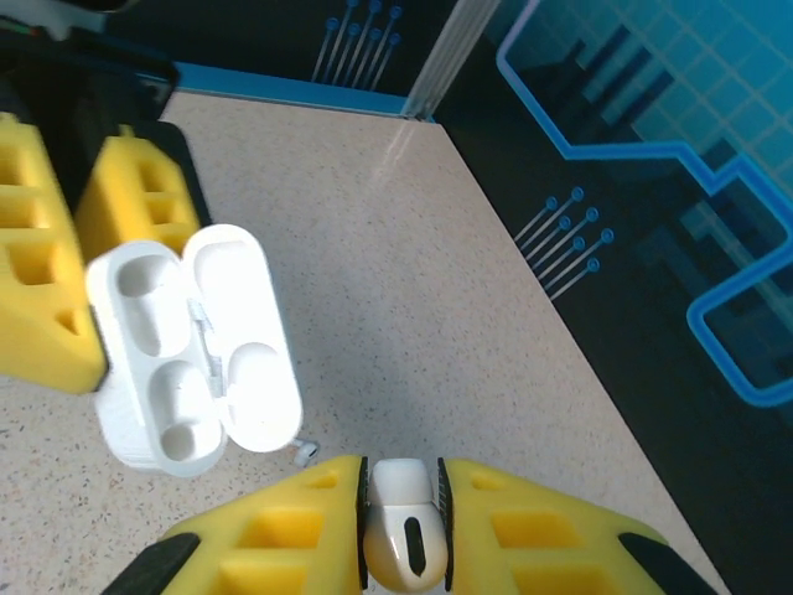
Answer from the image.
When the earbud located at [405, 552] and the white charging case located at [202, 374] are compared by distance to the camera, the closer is the earbud.
